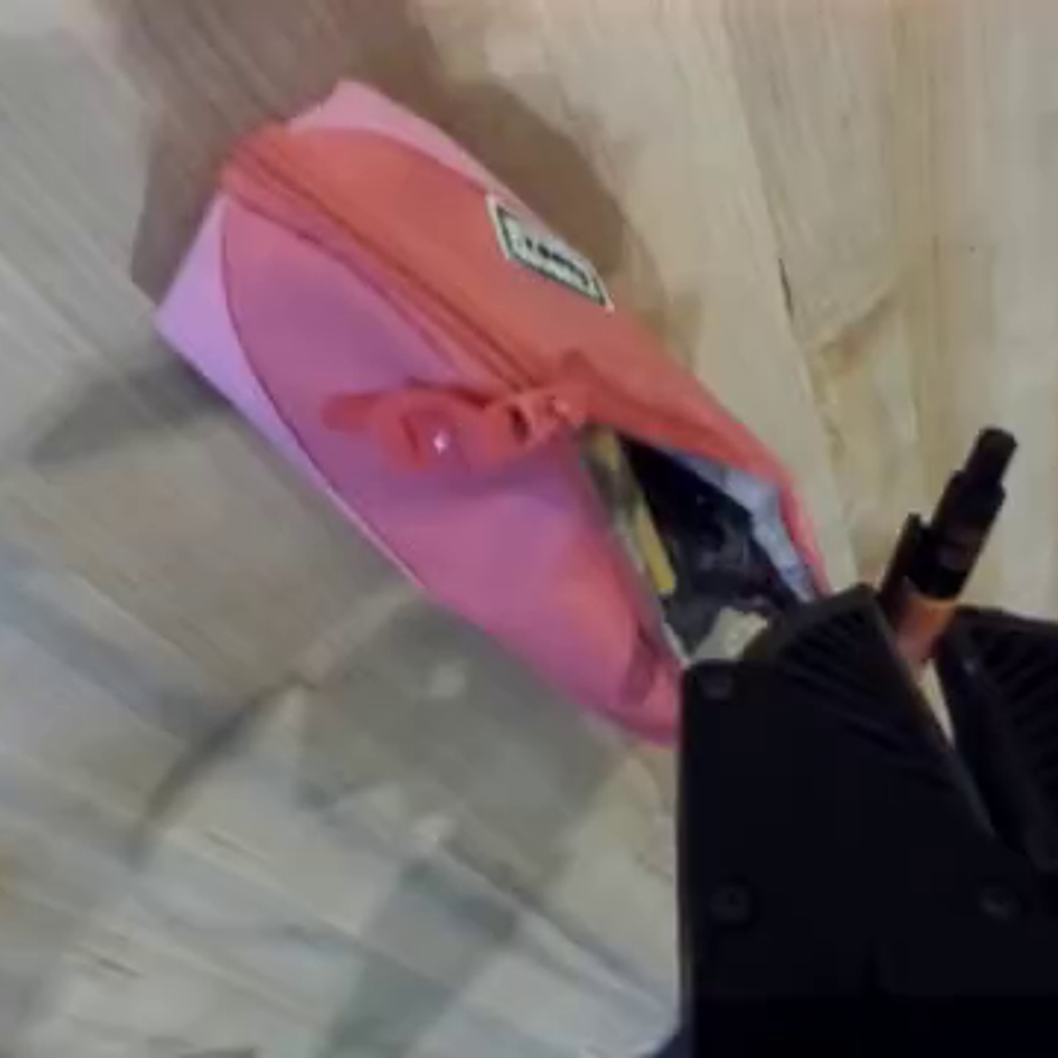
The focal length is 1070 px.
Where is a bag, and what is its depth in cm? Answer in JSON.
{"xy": [409, 333], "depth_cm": 21.0}
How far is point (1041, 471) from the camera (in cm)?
55.9
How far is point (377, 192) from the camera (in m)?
0.220
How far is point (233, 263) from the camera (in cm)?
22.3
